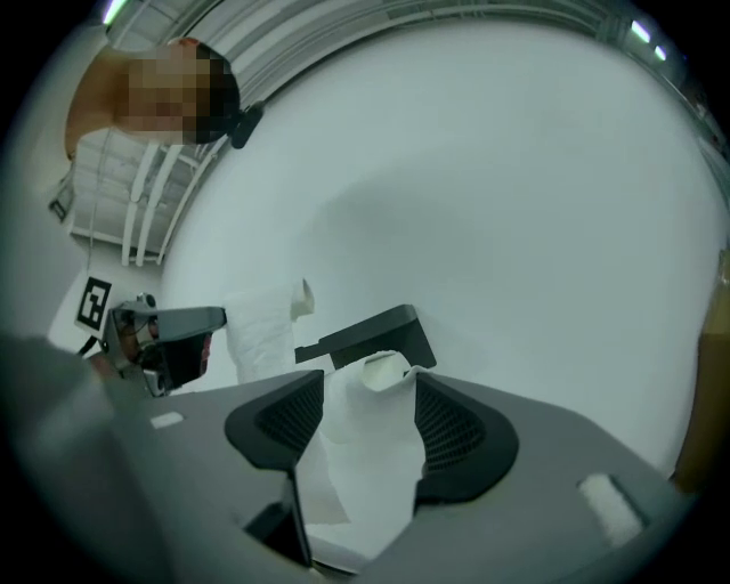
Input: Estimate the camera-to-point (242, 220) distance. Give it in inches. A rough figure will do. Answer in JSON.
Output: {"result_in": 20}
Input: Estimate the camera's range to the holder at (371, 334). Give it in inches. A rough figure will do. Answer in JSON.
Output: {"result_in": 7}
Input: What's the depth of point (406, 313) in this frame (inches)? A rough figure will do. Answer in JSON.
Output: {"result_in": 7}
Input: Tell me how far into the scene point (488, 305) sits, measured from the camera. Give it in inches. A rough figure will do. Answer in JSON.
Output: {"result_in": 9}
